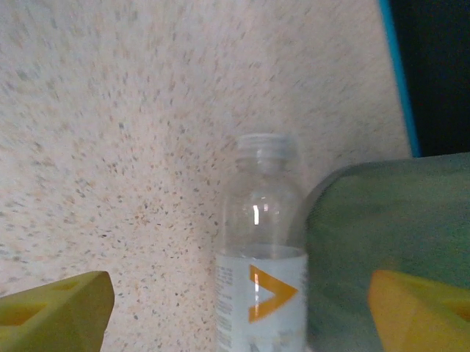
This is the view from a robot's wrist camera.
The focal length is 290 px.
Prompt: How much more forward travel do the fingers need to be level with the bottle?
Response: 7.6cm

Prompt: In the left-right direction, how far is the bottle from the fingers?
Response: 1.4cm right

